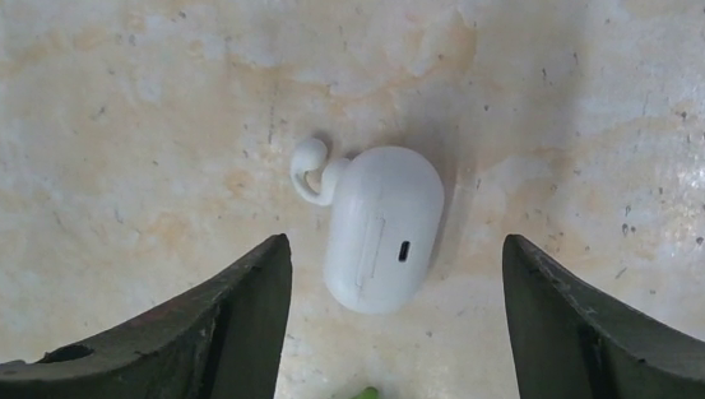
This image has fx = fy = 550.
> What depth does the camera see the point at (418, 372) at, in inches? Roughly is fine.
10
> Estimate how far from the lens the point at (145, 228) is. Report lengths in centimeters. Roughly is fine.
27
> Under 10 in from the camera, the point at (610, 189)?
Yes
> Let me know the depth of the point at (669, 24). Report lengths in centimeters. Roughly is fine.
16
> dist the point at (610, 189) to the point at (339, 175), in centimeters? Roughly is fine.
10
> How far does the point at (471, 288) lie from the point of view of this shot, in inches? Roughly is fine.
9
